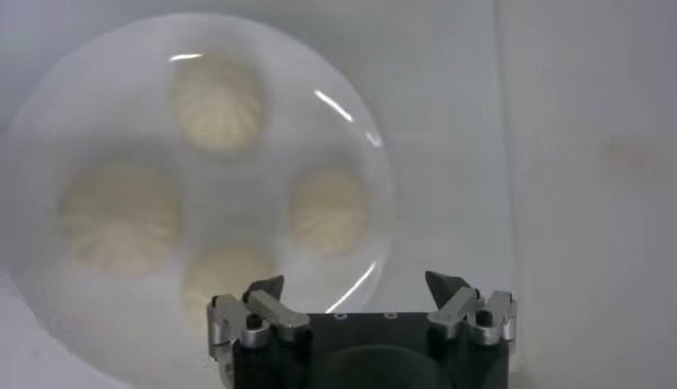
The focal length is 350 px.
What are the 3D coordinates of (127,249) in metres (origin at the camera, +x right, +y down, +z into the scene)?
(-0.169, 0.039, 0.274)

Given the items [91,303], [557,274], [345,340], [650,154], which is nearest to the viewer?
[345,340]

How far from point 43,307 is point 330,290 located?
8.95 inches

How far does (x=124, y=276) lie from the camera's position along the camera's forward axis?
272 mm

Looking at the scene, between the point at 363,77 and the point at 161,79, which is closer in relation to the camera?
the point at 161,79

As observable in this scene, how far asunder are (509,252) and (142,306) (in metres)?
0.42

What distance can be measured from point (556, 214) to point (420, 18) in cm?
28.8

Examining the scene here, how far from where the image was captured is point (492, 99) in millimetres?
472

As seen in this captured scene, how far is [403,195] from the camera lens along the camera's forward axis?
0.40 meters

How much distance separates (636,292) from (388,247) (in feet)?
0.80

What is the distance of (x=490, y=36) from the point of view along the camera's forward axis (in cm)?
47.1

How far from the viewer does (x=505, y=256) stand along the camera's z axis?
0.47 metres

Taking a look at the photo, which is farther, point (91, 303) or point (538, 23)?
point (538, 23)

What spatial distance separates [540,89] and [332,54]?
252 mm

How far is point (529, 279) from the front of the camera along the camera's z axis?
0.44 metres

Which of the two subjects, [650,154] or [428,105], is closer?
[650,154]

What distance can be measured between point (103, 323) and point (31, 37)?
22.3 centimetres

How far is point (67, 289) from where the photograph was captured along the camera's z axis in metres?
0.26

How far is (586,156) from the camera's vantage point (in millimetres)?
372

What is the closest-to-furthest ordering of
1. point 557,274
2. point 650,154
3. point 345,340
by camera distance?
1. point 345,340
2. point 650,154
3. point 557,274

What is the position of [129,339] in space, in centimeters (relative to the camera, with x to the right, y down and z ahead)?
(-16.5, 10.8, 26.8)

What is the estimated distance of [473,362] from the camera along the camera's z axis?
0.14 meters

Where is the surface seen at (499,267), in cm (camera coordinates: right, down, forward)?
(21.2, 8.9, 46.3)
